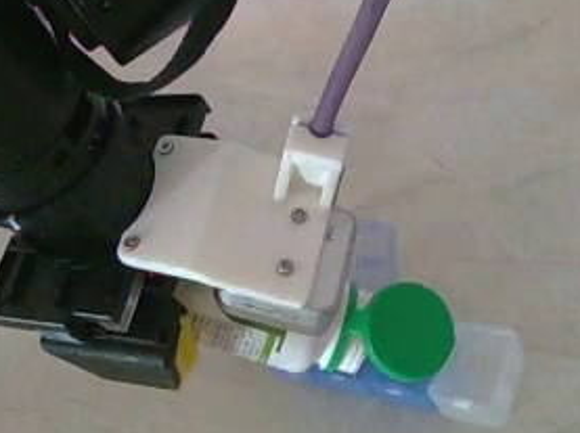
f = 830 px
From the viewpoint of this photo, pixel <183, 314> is 31.6 centimetres away.
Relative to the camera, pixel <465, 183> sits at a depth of 45.2 centimetres.
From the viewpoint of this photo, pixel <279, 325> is 31.6 centimetres away.
